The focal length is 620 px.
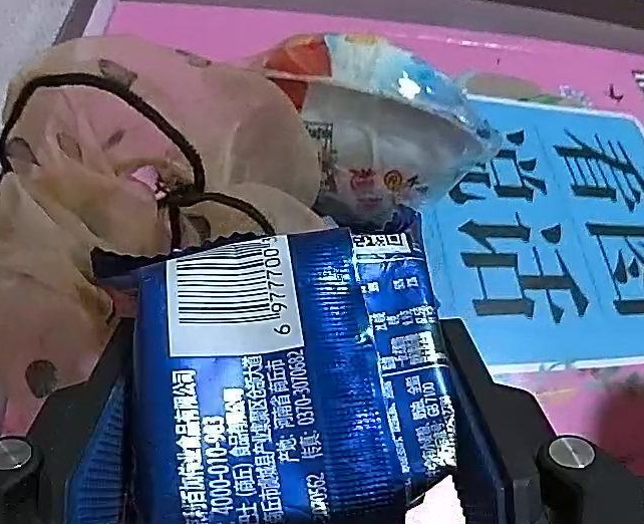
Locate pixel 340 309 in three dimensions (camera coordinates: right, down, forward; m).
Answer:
(0.003, 0.008, 0.103)

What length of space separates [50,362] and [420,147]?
10.1cm

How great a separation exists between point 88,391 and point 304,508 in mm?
38

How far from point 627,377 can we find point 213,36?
0.19 metres

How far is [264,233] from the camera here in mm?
121

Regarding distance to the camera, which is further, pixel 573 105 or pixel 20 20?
pixel 573 105

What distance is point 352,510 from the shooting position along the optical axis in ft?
0.28

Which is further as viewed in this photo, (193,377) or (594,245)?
(594,245)

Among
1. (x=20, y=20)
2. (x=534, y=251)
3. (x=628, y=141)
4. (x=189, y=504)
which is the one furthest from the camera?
(x=628, y=141)

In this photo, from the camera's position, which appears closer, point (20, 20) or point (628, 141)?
point (20, 20)

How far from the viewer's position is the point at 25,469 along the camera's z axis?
0.241 feet

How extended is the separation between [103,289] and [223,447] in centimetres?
4.1

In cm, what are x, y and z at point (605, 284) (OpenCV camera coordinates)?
(9.2, 1.0, 18.8)

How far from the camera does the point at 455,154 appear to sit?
0.527 feet

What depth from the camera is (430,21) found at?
25.5cm

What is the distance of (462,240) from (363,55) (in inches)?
2.60

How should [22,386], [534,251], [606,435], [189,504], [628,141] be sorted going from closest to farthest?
[189,504]
[22,386]
[606,435]
[534,251]
[628,141]

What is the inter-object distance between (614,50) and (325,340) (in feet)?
0.82

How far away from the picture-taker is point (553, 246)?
19.3cm

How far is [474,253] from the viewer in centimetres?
18.6

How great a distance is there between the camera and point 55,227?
111mm

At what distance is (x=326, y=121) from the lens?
14.8cm

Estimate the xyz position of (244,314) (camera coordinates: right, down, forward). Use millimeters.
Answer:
(-13, 9, 101)
